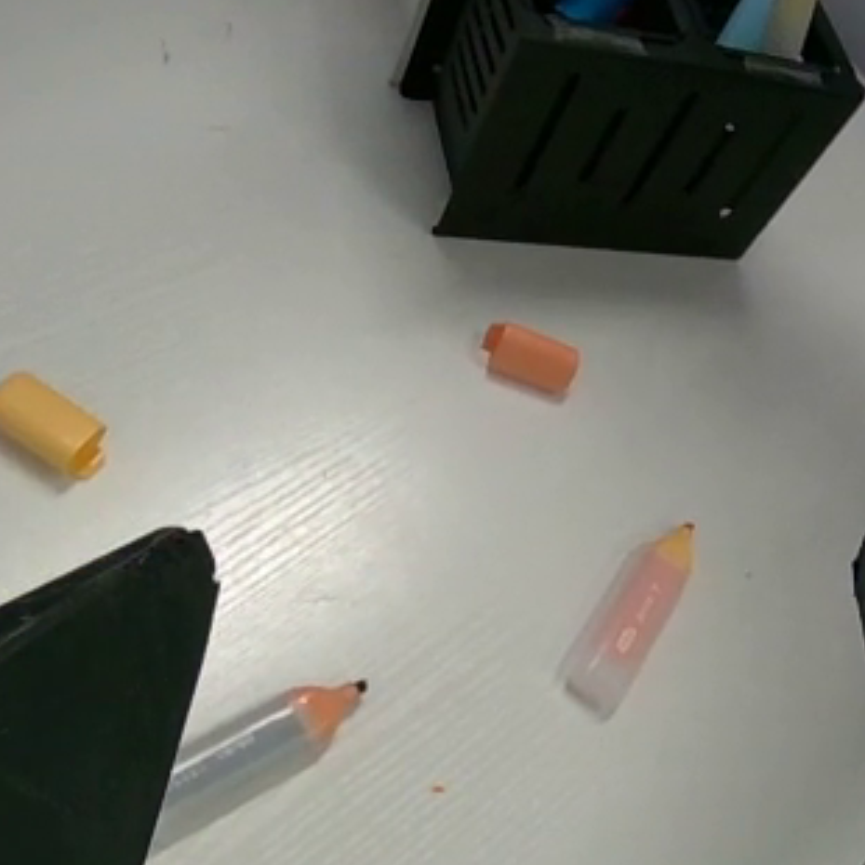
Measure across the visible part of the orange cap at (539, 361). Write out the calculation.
Physical span ≈ 4.4 cm
Endpoints: (483, 341), (572, 373)
Apparent span = √((572 − 483)² + (373 − 341)²) = 95 px
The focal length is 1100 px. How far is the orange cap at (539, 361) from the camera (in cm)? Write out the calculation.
Distance from the camera = focal length × physical span ÷ apparent span = 1100 × 4.4 ÷ 95 = 50.9 cm
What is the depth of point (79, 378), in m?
0.432
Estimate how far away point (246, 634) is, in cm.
40.5
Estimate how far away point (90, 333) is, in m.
0.444
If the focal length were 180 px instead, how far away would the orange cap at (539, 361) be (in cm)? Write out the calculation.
Distance from the camera = focal length × physical span ÷ apparent span = 180 × 4.4 ÷ 95 = 8.3 cm
